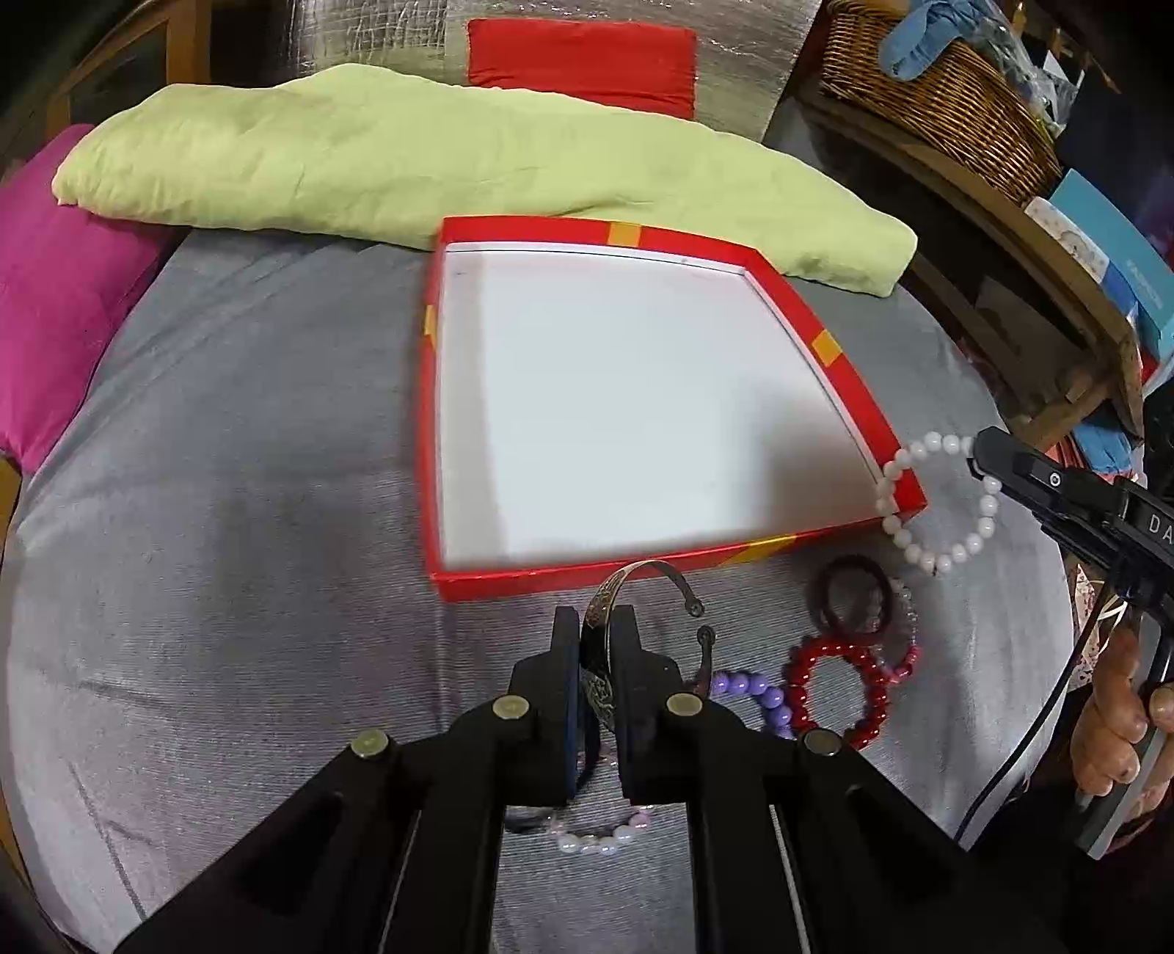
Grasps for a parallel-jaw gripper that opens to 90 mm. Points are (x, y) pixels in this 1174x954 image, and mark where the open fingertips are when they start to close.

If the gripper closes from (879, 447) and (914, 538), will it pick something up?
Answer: Yes

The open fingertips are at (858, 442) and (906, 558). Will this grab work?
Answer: Yes

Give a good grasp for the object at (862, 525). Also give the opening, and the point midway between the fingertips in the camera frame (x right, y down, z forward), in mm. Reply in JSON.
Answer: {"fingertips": [[827, 516], [840, 566]], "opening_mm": 29, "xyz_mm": [130, 19, 210]}

